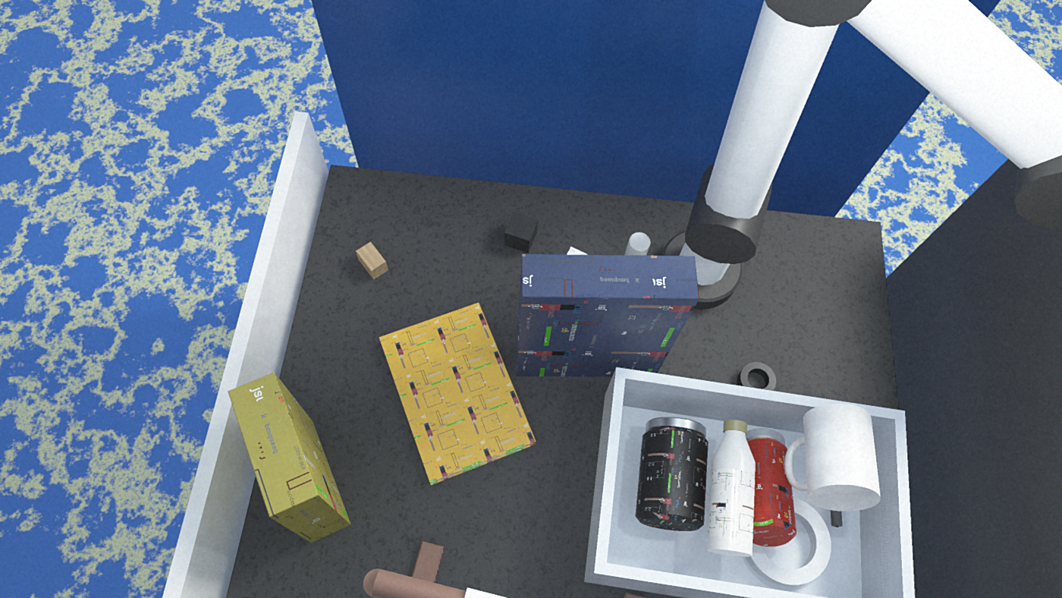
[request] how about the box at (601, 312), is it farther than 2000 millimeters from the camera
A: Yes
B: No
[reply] B
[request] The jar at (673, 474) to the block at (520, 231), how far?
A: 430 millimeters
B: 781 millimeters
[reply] A
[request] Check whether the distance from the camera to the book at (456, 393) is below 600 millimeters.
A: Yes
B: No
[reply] B
